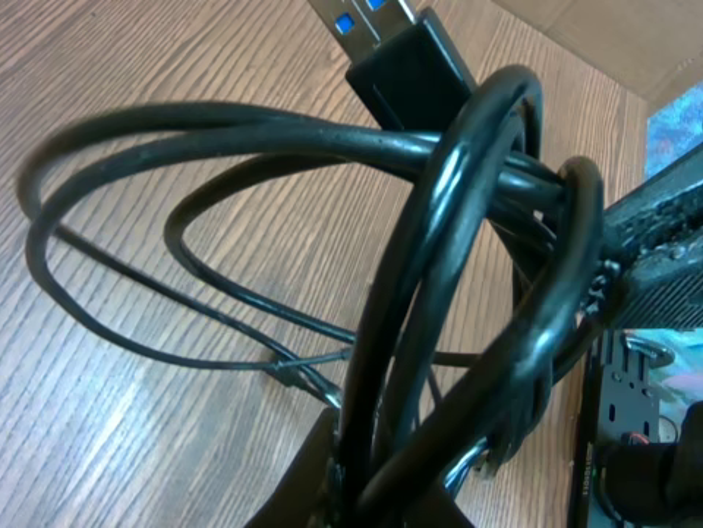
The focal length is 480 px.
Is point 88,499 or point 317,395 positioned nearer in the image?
point 88,499

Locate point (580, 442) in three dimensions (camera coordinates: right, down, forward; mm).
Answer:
(207, 161, 419)

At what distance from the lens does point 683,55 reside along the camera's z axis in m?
0.61

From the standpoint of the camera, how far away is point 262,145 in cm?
7.7

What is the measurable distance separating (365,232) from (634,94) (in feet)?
1.69

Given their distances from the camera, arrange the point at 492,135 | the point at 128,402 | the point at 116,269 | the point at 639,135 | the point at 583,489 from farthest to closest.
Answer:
the point at 639,135
the point at 583,489
the point at 116,269
the point at 128,402
the point at 492,135

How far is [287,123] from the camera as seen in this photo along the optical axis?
0.245ft

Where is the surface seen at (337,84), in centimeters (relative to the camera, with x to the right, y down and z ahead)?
(-1.4, -18.7, 49.6)

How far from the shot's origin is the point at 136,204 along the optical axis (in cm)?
38.1

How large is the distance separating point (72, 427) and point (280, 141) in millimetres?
318

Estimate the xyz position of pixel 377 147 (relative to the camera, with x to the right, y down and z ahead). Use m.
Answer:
(0.004, -0.017, 0.071)

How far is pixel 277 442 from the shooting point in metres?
0.35

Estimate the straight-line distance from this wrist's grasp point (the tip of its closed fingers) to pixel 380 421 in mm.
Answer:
23

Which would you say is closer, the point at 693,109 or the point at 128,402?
the point at 128,402

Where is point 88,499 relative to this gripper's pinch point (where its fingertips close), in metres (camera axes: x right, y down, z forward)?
(-0.167, 0.113, 0.206)

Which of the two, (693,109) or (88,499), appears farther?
(693,109)

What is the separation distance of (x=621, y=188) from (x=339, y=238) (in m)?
0.39

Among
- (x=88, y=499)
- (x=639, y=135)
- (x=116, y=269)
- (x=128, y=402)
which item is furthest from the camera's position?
(x=639, y=135)

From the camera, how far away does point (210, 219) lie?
39.6 centimetres

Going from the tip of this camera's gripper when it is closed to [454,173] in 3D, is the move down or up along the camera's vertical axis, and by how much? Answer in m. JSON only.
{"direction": "up", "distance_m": 0.046}

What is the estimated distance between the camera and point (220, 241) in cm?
39.2

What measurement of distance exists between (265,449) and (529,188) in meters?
0.32

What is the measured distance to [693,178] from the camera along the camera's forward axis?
0.240ft

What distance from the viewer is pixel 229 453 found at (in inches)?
13.24

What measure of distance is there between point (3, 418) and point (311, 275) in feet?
0.75

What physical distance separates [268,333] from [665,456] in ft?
1.02

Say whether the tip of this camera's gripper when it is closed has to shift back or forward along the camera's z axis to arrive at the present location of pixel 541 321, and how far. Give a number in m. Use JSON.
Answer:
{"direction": "back", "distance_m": 0.038}
